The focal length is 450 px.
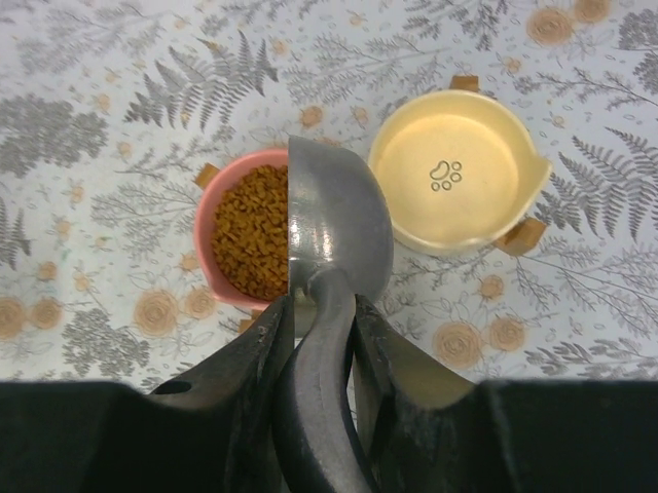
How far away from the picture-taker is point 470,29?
16.46 inches

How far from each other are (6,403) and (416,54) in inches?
17.44

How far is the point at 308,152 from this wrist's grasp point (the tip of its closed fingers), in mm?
57

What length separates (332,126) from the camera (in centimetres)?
41.1

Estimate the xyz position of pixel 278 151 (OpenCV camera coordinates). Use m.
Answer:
(-0.041, -0.075, 0.354)

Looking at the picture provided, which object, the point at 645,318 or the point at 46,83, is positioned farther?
the point at 46,83

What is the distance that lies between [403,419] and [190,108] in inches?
16.91

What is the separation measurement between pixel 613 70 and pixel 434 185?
0.20 metres

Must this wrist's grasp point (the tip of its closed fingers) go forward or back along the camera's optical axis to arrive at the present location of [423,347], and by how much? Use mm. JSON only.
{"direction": "forward", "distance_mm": 217}

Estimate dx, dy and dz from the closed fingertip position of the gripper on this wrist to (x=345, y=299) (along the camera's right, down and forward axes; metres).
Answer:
(0.008, -0.004, -0.016)

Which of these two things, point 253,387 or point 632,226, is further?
point 632,226

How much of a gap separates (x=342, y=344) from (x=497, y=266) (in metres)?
0.30

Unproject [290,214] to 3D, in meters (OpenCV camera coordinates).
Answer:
(-0.013, -0.011, 0.153)

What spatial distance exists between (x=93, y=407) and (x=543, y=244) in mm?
394

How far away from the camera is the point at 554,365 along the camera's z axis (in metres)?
0.35

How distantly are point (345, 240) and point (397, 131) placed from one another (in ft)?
0.79

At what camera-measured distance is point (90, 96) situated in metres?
0.44

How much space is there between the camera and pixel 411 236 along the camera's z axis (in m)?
0.33

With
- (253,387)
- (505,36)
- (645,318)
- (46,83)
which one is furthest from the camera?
(46,83)

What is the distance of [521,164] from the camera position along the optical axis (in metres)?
0.35

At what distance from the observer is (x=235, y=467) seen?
6.0 centimetres

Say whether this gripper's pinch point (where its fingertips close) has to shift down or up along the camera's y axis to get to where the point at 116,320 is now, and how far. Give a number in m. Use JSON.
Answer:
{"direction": "down", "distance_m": 0.047}

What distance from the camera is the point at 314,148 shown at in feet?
0.55

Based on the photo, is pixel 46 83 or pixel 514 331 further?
pixel 46 83

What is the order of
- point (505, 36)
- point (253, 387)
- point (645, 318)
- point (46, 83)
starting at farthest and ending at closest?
point (46, 83)
point (505, 36)
point (645, 318)
point (253, 387)

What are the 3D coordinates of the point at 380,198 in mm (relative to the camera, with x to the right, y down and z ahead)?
(20, -18, 171)

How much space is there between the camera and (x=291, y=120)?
416 mm
